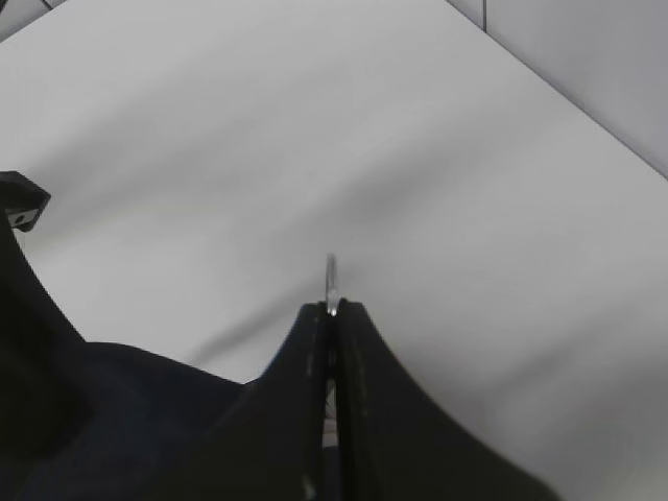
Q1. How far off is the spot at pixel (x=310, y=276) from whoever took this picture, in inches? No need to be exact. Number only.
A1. 15

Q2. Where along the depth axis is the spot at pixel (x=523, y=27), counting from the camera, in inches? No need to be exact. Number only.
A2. 16

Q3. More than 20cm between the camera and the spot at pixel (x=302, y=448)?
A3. No

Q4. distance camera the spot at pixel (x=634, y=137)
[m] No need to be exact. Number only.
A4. 0.35

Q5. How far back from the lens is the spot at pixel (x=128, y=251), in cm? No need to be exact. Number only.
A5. 43

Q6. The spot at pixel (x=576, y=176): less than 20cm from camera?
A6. No

